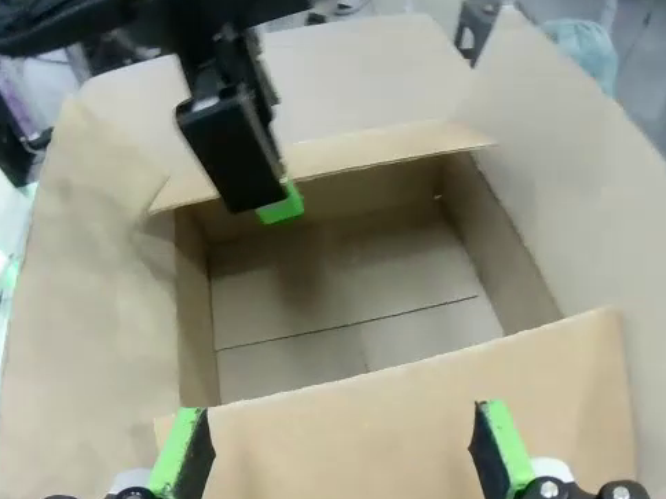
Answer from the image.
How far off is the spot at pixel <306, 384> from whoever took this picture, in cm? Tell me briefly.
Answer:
Close to 39.0 cm.
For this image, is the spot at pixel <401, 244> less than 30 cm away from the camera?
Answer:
no
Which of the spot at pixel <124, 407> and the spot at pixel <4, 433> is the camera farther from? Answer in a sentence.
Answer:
It's the spot at pixel <124, 407>.
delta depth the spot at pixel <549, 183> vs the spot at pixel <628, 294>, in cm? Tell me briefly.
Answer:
6.5 cm more distance.
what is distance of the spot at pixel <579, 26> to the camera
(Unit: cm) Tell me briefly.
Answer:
Looks like 171.4 cm.
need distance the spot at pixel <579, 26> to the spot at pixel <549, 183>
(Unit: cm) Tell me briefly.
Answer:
About 186.5 cm.
